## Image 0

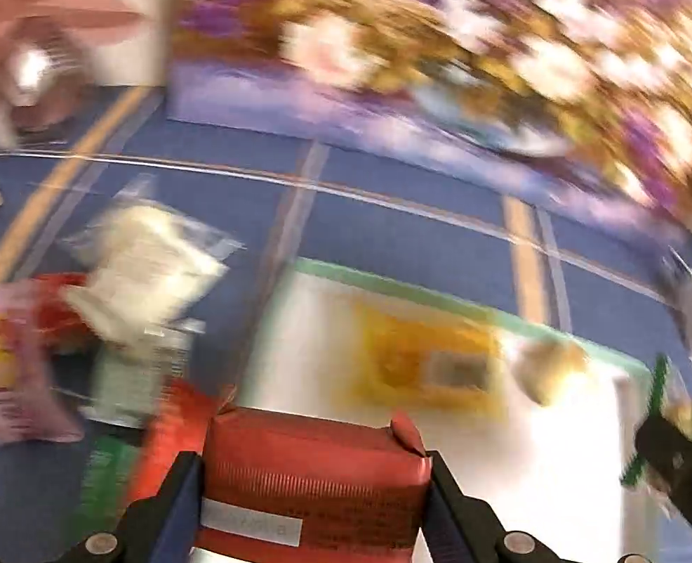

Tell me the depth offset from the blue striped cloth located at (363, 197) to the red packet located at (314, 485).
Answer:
Approximately -0.282 meters
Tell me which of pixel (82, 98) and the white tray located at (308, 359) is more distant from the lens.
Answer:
Pixel (82, 98)
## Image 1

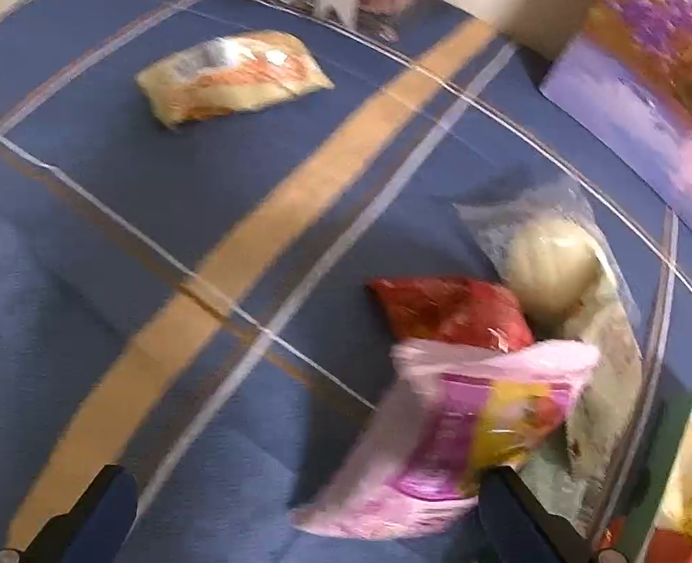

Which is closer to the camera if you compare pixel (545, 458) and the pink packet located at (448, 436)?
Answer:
The pink packet located at (448, 436)
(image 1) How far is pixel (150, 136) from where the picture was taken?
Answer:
Approximately 0.222 meters
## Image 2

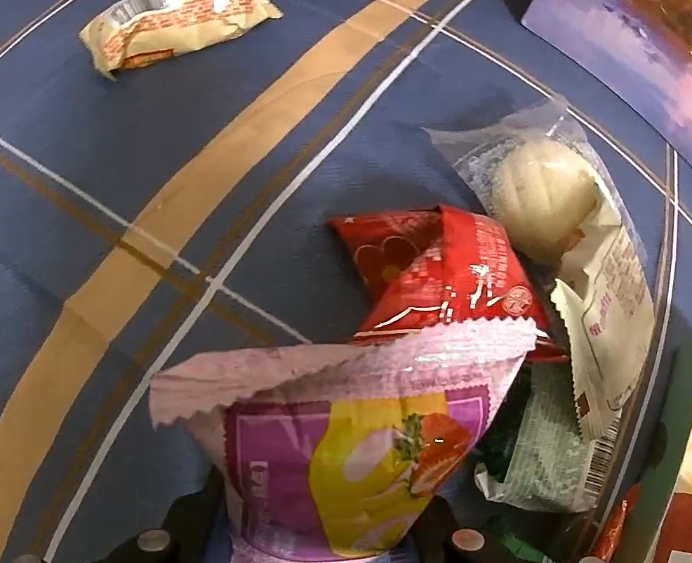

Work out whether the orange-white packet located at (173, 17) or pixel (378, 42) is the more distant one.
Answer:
Pixel (378, 42)
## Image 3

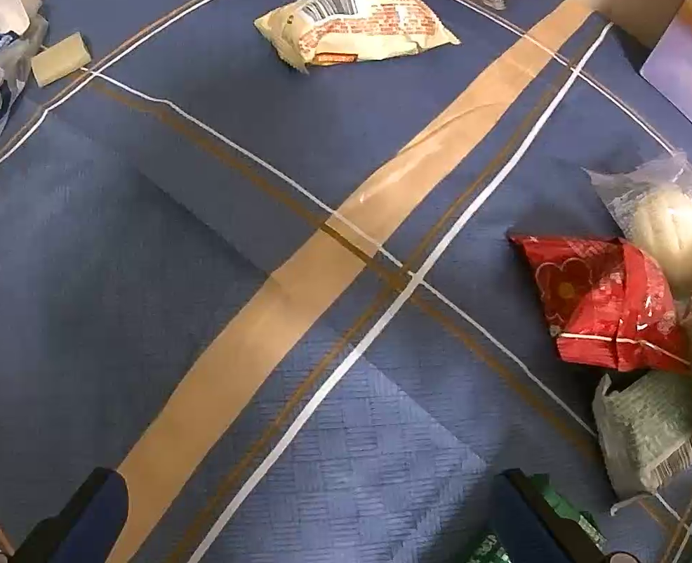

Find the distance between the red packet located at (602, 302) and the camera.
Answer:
Approximately 0.136 meters
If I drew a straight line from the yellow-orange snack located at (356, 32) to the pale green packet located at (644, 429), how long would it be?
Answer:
Approximately 0.236 meters
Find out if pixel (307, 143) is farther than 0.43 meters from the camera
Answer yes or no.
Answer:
No
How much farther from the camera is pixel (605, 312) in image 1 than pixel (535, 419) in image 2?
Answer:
0.028 meters
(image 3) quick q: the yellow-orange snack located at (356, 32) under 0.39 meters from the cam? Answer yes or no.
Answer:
Yes
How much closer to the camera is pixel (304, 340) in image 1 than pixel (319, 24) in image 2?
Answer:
0.040 meters
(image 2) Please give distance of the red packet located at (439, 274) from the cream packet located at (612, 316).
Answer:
Approximately 0.065 meters
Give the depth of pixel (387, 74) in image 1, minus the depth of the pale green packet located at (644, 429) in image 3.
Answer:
0.143 meters
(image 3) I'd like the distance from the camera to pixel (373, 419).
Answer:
Approximately 0.156 meters
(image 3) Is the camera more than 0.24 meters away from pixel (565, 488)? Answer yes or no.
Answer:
No
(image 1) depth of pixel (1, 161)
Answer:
Approximately 0.200 meters
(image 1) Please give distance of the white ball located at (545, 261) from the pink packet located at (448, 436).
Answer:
Approximately 0.132 meters
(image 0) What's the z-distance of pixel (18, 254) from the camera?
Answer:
Approximately 0.281 meters
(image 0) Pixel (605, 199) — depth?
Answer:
Approximately 0.402 meters
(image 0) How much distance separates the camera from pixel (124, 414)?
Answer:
Approximately 0.207 meters
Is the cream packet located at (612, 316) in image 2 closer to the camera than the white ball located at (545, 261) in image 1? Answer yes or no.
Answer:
Yes
